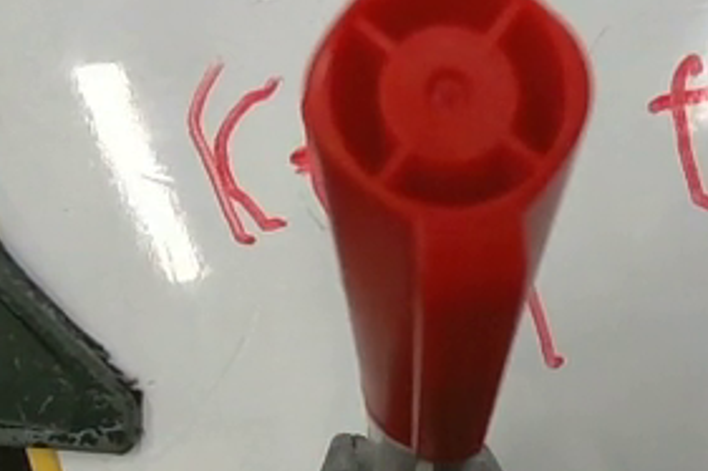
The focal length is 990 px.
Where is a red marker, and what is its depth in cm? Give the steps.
Position in the image: (449, 210)
Edge pixels: (314, 165), (544, 238)
Apparent size = √((544 - 314)² + (238 - 165)²) = 241 px
True size ≈ 1.4 cm
Depth = focal length × true size / apparent size = 990 × 1.4 / 241 = 5.8 cm
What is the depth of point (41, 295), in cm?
18.9
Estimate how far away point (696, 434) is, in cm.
19.2
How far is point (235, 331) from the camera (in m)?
0.192
